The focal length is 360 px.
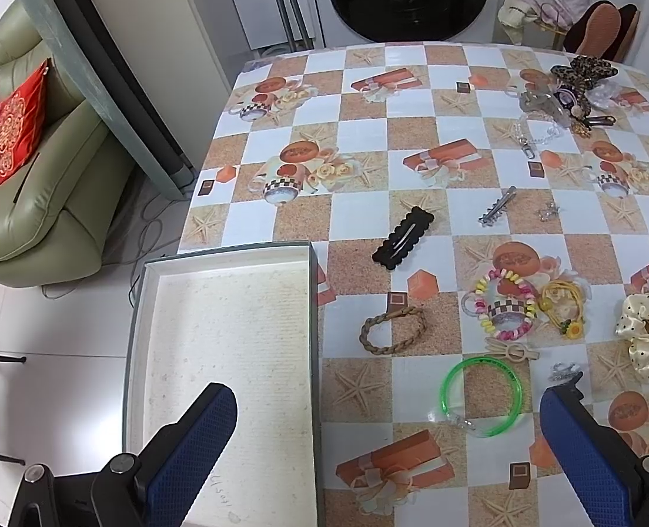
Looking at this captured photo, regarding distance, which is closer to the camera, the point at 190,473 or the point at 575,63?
the point at 190,473

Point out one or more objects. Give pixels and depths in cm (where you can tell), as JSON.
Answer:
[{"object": "yellow hair tie", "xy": [561, 301]}, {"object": "braided bracelet", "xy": [392, 331]}, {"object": "green sofa", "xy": [35, 198]}, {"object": "green bangle", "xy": [481, 396]}, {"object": "silver clip", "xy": [495, 212], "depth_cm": 36.5}, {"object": "black hair clip", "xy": [402, 237], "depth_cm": 37.4}]

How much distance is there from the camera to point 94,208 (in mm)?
961

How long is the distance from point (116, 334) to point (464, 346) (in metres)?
1.160

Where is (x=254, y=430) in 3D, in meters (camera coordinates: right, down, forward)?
(-0.071, 0.157, 0.317)

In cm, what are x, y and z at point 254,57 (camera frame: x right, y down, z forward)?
(-28.5, -75.5, 117.4)

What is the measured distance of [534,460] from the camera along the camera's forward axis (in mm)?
251

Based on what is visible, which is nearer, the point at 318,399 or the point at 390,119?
the point at 318,399

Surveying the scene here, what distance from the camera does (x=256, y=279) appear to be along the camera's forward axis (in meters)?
0.391

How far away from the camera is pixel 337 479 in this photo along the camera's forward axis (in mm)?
288

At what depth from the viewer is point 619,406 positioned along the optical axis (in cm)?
24.7

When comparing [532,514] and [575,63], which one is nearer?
[532,514]

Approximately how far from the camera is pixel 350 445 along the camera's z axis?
0.299m

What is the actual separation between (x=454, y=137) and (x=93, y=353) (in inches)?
50.43

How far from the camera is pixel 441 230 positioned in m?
0.374

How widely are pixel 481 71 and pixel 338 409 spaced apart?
1.709 feet

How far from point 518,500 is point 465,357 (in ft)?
0.489

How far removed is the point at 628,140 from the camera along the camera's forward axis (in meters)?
0.376
